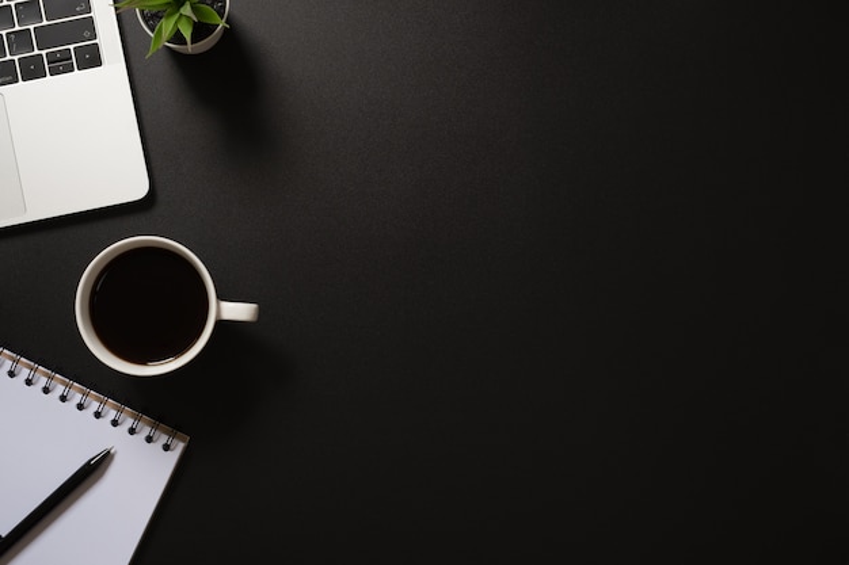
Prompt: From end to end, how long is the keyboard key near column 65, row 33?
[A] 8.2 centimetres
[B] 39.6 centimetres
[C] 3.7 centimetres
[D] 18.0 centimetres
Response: C

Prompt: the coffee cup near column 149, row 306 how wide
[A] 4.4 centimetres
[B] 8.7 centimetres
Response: B

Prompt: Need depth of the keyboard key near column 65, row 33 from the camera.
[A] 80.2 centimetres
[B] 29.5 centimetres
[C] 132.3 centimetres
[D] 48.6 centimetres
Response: A

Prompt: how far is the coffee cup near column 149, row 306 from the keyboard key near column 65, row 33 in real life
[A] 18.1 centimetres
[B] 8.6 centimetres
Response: A

